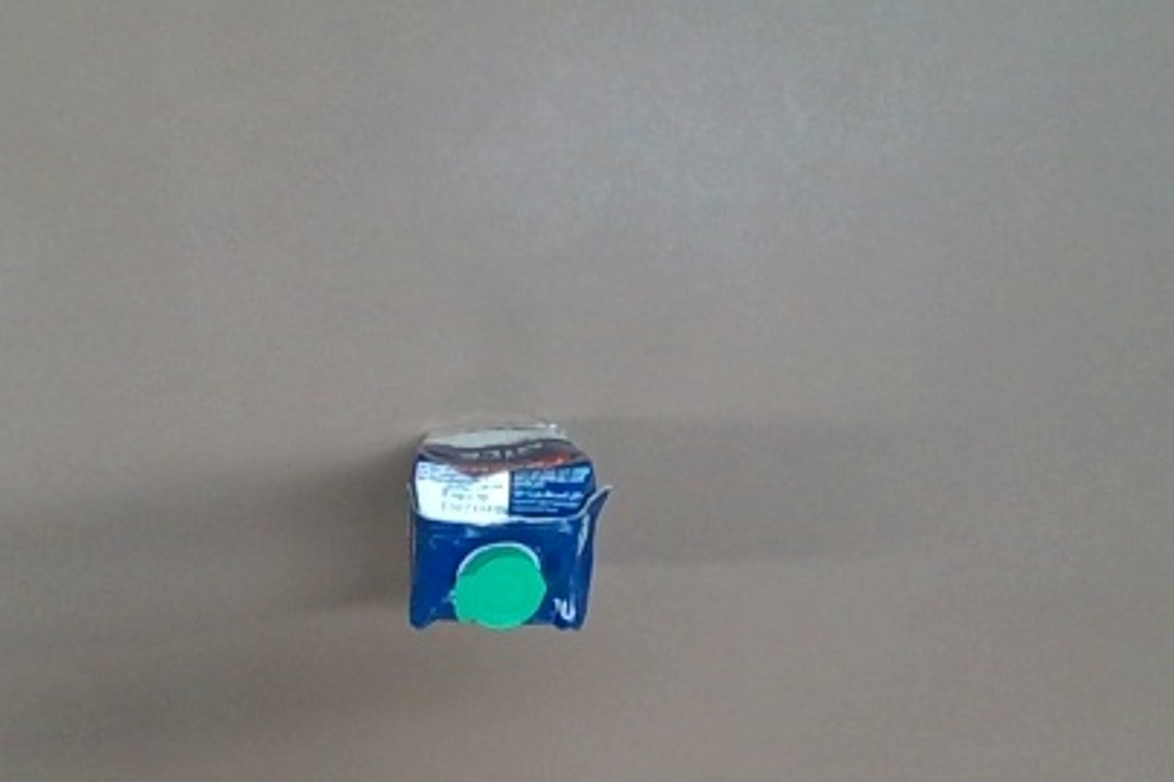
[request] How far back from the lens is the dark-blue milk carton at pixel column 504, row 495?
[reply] Close to 41.7 centimeters.
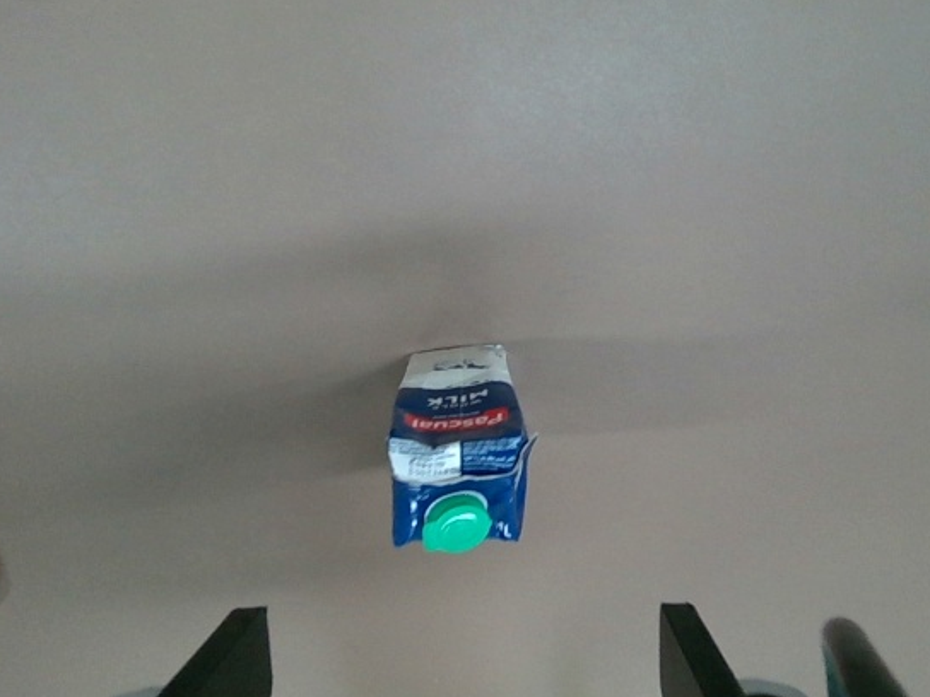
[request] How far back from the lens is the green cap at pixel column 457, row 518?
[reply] Close to 32.8 centimeters.
